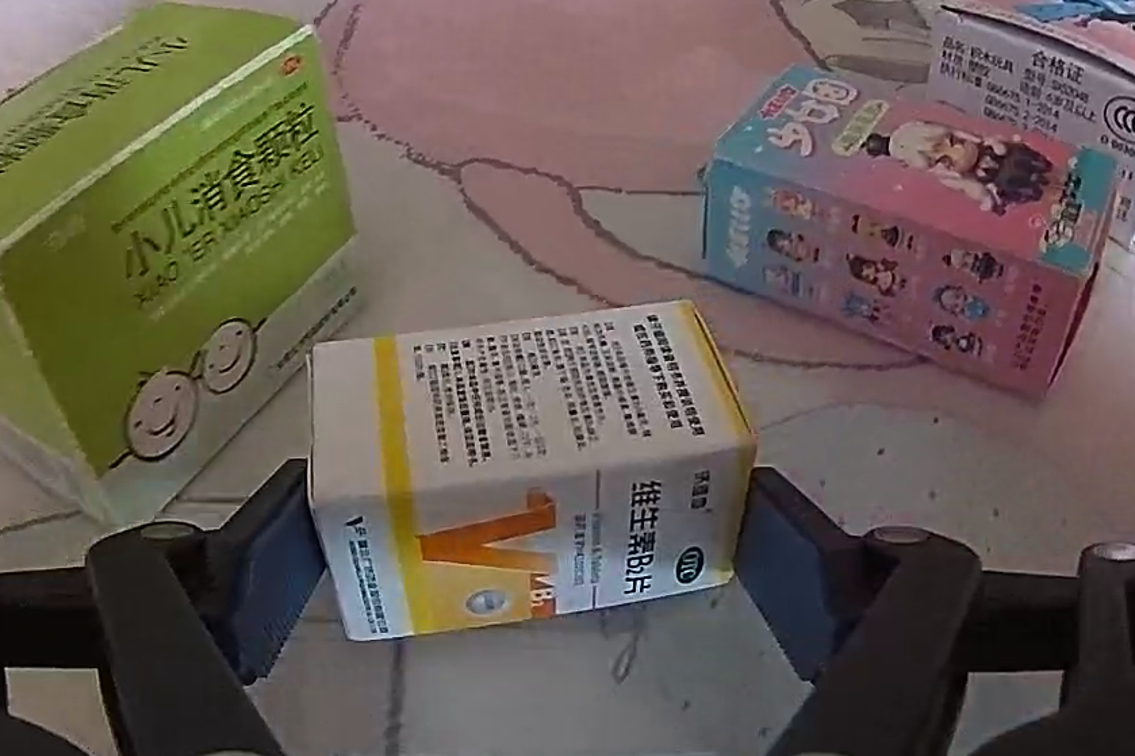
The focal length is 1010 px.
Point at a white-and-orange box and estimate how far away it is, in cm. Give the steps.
Location: (528, 469)
Endpoints: (310, 497), (754, 444)
Apparent size = sqrt((754 - 310)^2 + (497 - 444)^2) = 447 px
True size: about 5.4 cm
Depth = focal length * true size / apparent size = 1010 * 5.4 / 447 = 12.2 cm
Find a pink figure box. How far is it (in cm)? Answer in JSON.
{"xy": [913, 226], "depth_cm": 17.2}
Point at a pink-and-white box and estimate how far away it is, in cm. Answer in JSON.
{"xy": [1082, 84], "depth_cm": 20.8}
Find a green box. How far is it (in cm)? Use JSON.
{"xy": [122, 233], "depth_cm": 14.2}
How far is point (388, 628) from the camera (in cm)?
12.7
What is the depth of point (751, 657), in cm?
13.7
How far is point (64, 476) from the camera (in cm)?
16.0
